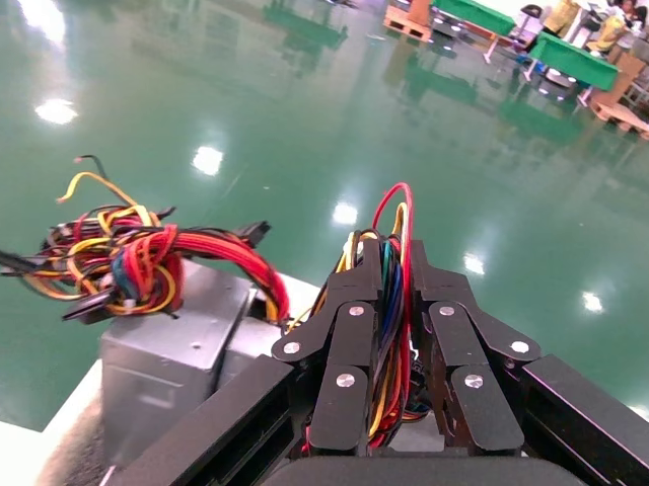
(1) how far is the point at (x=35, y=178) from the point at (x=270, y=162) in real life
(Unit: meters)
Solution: The straight-line distance between the point at (x=270, y=162) and the point at (x=35, y=178) is 1.0 metres.
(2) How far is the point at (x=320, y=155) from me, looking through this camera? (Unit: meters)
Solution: In this image, the depth of the point at (x=320, y=155) is roughly 2.5 metres.
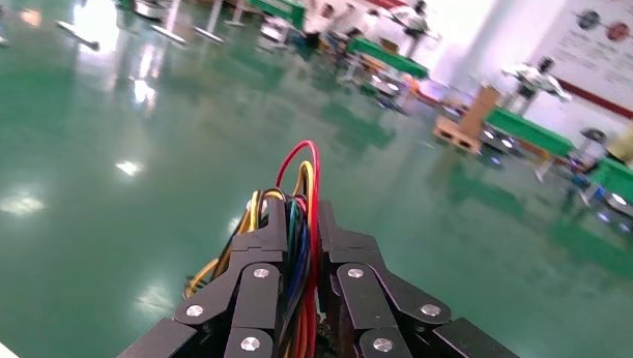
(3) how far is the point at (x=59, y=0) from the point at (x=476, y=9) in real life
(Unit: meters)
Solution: The straight-line distance between the point at (x=476, y=9) and the point at (x=59, y=0) is 5.3 metres.
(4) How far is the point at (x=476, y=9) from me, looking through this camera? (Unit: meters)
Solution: In this image, the depth of the point at (x=476, y=9) is roughly 6.7 metres.
